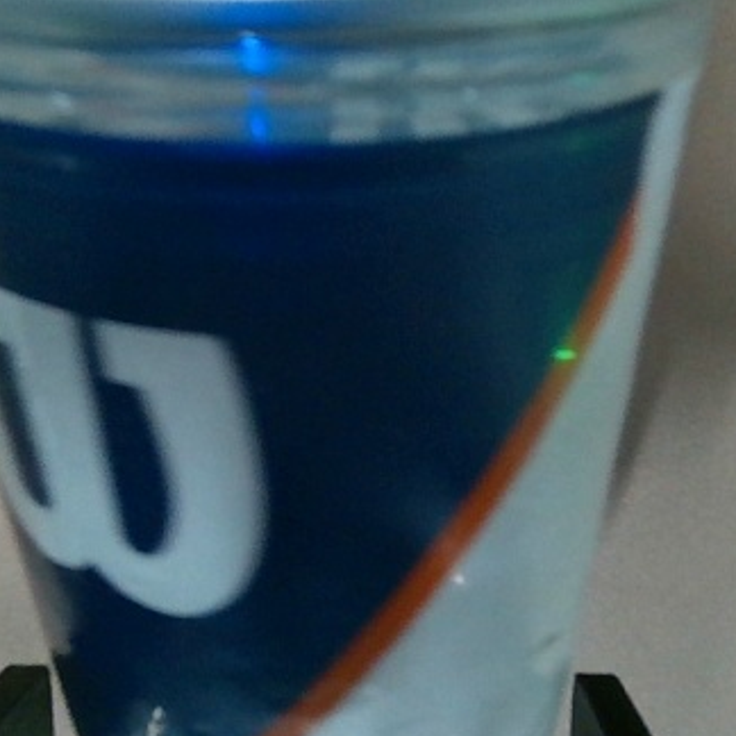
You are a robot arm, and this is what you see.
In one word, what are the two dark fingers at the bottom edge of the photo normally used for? Grasping
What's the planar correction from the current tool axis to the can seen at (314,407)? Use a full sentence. In the wrist camera view, aligning the jaws with the can seen at (314,407) takes a move of 4 mm to the right and 66 mm up.
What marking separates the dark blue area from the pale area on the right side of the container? A curved orange stripe separates the two areas.
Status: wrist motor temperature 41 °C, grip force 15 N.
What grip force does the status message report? The reported grip force is 15 N.
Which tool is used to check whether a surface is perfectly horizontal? A spirit level
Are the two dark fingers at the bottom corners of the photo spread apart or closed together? Spread apart
